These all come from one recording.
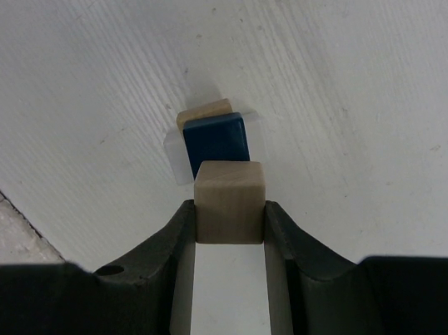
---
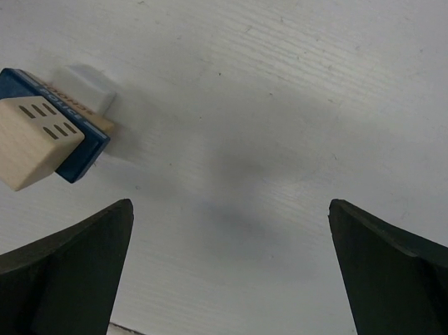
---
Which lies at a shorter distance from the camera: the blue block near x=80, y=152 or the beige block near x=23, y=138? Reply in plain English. The beige block is in front.
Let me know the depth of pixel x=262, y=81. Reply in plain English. Around 198 millimetres.
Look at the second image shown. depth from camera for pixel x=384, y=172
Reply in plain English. Its depth is about 209 millimetres.
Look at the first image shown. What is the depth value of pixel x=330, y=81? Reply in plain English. About 189 millimetres from the camera.
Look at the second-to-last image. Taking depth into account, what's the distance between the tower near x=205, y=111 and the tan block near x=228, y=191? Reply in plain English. Straight line: 59 millimetres.
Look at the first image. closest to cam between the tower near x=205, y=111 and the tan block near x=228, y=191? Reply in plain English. The tan block is nearer the lens.
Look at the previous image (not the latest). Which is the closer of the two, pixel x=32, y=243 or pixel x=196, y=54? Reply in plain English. Pixel x=196, y=54 is closest.
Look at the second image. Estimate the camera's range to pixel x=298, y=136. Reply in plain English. That's 205 millimetres.
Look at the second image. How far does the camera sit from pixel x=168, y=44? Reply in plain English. Somewhere near 194 millimetres.
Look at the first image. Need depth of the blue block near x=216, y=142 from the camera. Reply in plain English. It's roughly 157 millimetres from the lens.
